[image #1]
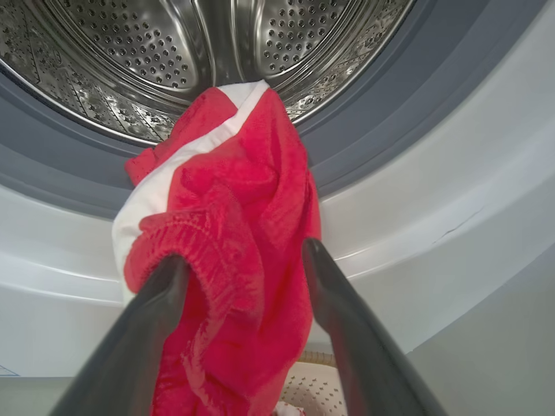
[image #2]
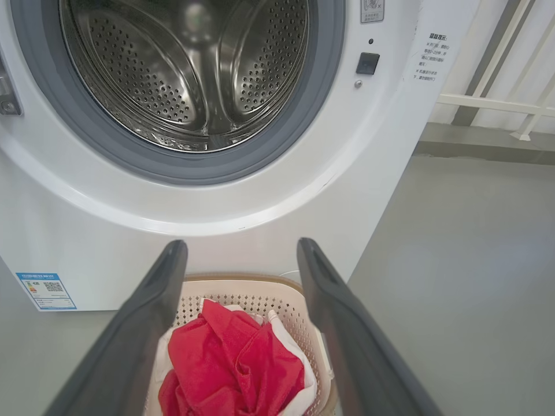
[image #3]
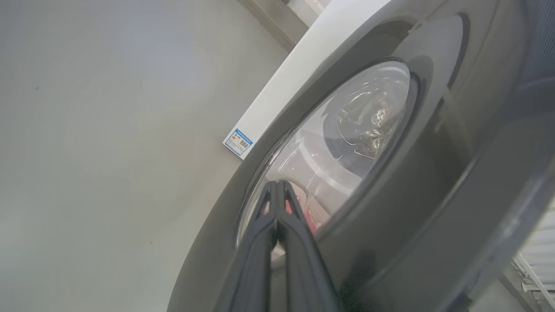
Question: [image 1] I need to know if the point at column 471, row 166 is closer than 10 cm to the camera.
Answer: No

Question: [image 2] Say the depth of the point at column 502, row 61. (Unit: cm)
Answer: About 135.0 cm

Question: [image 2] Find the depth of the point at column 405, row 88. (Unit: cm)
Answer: About 34.6 cm

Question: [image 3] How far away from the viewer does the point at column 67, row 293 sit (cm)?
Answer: About 41.3 cm

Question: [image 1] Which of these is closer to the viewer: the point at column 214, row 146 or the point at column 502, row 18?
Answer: The point at column 502, row 18

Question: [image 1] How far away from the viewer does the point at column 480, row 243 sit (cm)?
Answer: About 21.4 cm

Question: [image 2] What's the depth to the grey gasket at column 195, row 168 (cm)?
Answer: About 38.1 cm

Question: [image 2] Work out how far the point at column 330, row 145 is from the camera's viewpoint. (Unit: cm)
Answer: About 39.4 cm

